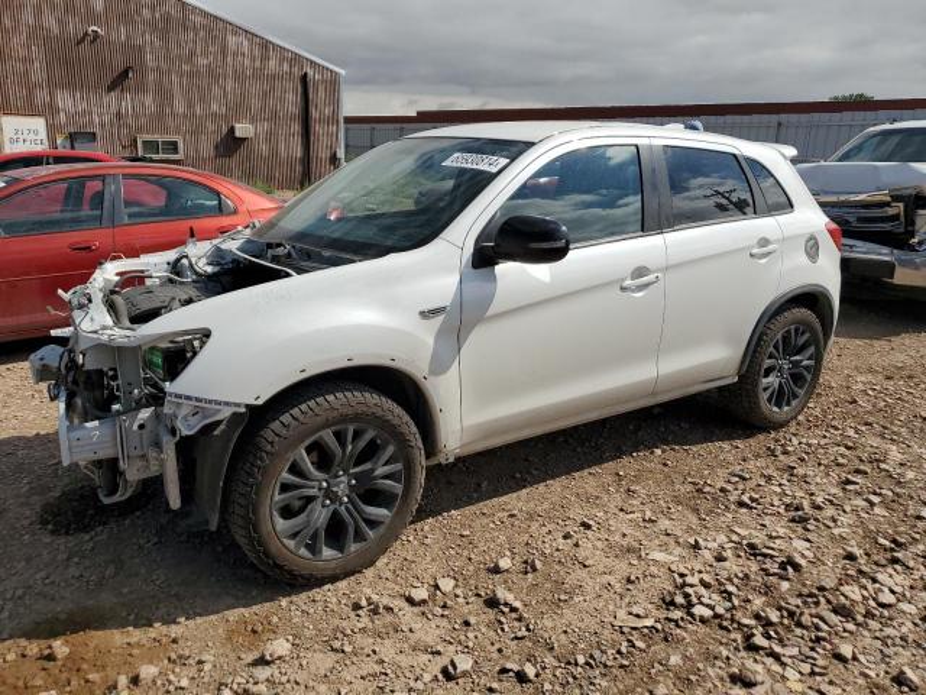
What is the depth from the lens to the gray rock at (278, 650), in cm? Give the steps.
Opposite edges: (261, 655), (292, 645)
Real size across the line of sight ≈ 11.6 cm
Size in pixels = sqrt((292 - 261)^2 + (655 - 645)^2) = 33 px
Focal length ≈ 780 px
Distance = focal length * real size / size in pixels = 780 * 11.6 / 33 = 274.2 cm
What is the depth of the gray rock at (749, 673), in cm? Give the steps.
Opposite edges: (736, 675), (766, 675)
Real size across the line of sight ≈ 10.1 cm
Size in pixels = 766 - 736 = 30 px
Distance = focal length * real size / size in pixels = 780 * 10.1 / 30 = 262.6 cm
